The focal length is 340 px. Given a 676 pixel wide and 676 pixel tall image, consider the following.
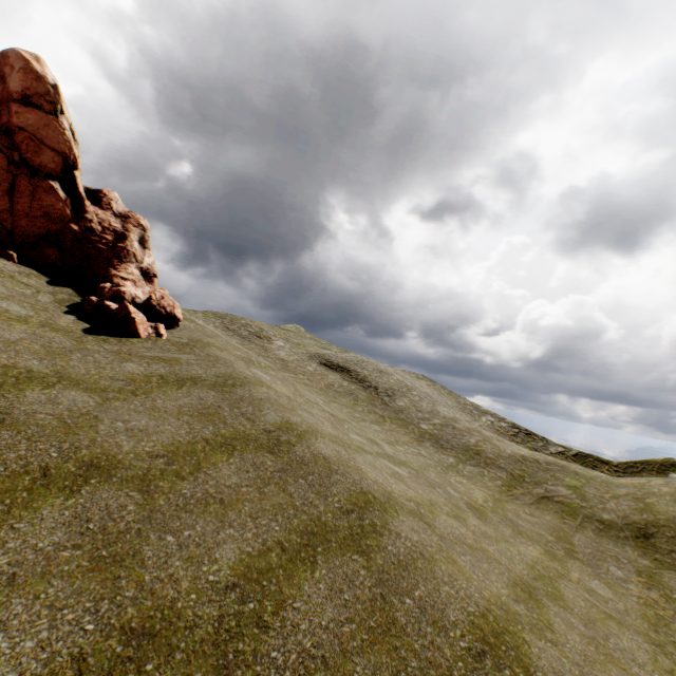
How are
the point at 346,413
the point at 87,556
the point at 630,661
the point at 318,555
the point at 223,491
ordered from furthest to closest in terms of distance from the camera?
1. the point at 346,413
2. the point at 630,661
3. the point at 223,491
4. the point at 318,555
5. the point at 87,556

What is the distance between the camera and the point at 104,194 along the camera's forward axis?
55.0 ft

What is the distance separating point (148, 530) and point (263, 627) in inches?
95.2

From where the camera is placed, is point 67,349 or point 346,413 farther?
point 346,413

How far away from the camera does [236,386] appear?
36.9ft

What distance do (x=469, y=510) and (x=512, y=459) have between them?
10.8 m

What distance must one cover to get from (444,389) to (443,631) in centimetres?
4804

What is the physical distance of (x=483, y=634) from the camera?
5953 mm

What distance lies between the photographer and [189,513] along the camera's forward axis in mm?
6199

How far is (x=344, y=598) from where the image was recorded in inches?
224

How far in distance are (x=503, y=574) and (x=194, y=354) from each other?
1174cm

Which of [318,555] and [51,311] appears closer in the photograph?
[318,555]

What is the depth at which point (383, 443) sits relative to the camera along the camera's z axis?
18656 mm

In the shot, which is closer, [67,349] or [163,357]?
[67,349]

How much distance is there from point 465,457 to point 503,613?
16405mm

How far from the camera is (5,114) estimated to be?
12.7 meters

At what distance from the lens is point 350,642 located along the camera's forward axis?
5082 millimetres

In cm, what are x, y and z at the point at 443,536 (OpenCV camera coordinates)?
(274, 517, 882)

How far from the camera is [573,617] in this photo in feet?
29.6

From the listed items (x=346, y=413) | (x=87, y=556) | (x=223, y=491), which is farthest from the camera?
(x=346, y=413)

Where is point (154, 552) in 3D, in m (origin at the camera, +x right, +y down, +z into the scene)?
(-2.90, 3.40, 5.35)

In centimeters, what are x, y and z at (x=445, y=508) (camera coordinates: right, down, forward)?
(375, 596, 1181)

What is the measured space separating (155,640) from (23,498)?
3119mm
